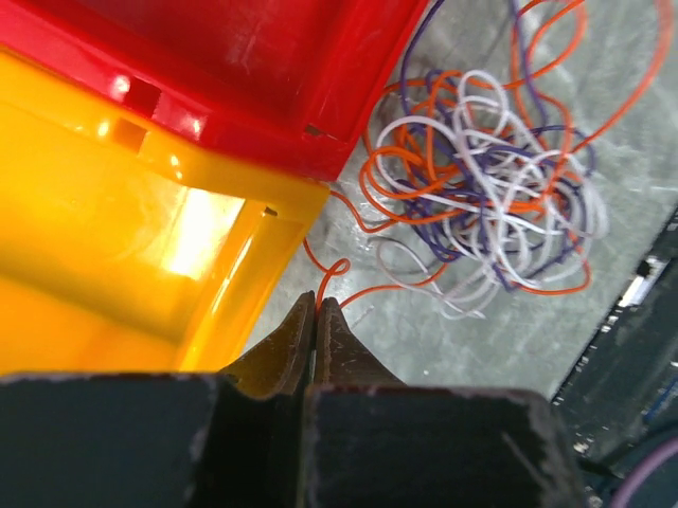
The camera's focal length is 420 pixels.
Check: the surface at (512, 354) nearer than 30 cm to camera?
Yes
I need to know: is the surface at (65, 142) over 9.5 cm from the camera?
Yes
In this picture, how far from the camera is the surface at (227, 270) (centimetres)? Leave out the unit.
14.9
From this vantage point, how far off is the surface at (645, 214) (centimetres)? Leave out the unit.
20.3
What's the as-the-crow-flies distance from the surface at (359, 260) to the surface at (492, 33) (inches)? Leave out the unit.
4.4
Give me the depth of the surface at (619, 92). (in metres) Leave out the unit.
0.180
